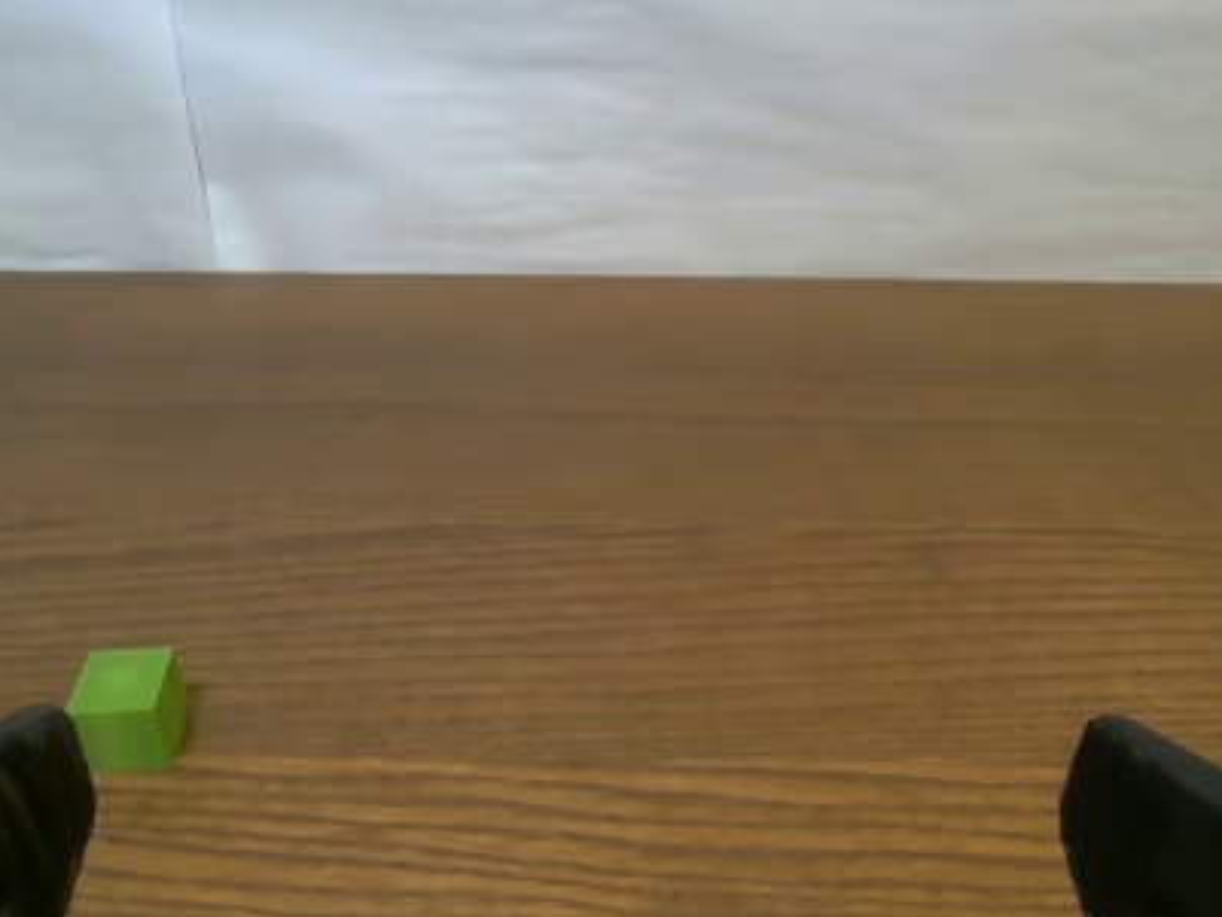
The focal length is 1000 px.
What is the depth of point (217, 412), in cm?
49.0
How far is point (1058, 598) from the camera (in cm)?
37.7
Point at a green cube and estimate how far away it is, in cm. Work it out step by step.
Position in the image: (126, 708)
Edges: (126, 650), (126, 772)
Size in the image = 772 − 650 = 122 px
Real size ≈ 3.7 cm
Depth = focal length × real size ÷ size in the image = 1000 × 3.7 ÷ 122 = 30.3 cm
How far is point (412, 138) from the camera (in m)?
0.587
